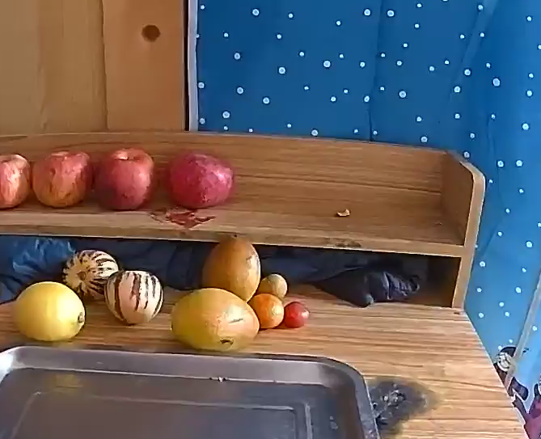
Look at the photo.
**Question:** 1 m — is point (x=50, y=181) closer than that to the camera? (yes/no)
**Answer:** Yes

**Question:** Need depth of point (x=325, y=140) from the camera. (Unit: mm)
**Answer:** Roughly 657 mm.

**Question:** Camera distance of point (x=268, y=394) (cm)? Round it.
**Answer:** Depth: 45 cm.

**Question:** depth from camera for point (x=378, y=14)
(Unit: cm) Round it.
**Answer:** I'd estimate 61 cm.

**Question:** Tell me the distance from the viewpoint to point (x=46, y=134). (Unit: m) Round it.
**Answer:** Roughly 0.66 m from the viewpoint.

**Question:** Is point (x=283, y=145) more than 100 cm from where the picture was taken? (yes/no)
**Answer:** No

